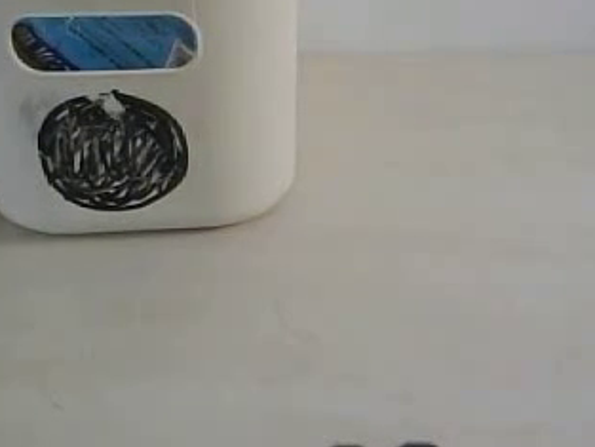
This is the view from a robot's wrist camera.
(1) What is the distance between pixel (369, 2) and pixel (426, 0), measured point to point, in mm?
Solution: 39 millimetres
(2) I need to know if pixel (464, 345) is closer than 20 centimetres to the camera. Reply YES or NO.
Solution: NO
